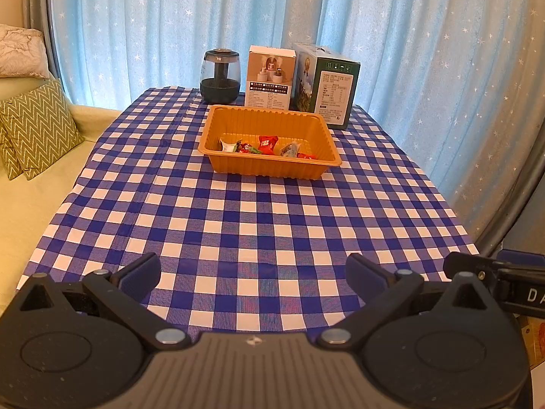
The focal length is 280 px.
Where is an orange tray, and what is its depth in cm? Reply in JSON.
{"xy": [228, 123], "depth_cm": 67.8}
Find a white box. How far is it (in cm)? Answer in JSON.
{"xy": [270, 74], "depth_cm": 76.7}
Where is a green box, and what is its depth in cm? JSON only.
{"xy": [325, 74], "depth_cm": 68.6}
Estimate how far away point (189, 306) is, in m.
0.33
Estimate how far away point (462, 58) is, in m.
0.78
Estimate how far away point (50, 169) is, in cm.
103.9
